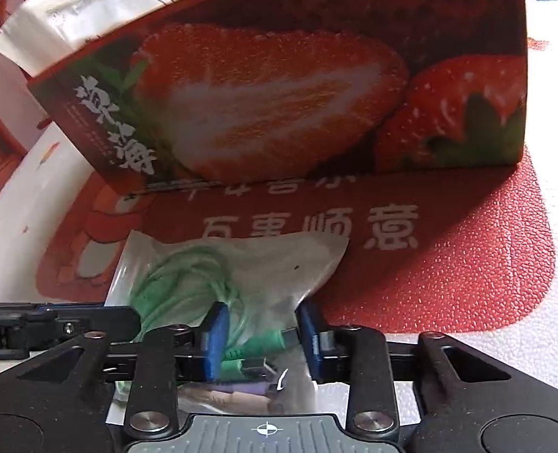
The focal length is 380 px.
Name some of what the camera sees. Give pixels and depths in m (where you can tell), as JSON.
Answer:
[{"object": "red mat", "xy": [459, 262], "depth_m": 0.167}, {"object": "coiled mint-green cable", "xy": [184, 283]}]

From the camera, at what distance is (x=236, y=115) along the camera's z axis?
0.21 meters

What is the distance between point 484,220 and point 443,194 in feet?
0.09

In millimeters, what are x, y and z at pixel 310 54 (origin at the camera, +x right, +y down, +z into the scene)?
(15, -80, 164)

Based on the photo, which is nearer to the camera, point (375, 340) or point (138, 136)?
point (375, 340)

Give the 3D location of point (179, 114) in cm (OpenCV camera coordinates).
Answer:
(-5.9, -6.7, 21.5)

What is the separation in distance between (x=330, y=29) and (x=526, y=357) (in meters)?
0.16

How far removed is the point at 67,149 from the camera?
44.5 cm

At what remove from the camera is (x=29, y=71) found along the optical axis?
0.21 meters

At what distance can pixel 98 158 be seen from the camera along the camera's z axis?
27.2 cm

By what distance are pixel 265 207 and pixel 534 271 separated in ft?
0.52

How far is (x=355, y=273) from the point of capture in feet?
0.61

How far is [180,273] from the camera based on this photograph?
0.18 meters

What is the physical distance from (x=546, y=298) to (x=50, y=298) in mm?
335

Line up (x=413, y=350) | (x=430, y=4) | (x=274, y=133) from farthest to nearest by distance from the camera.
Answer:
(x=274, y=133)
(x=430, y=4)
(x=413, y=350)

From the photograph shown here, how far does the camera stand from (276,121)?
0.20 meters

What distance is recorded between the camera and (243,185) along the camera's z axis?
0.840 ft

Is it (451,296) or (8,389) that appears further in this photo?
(451,296)
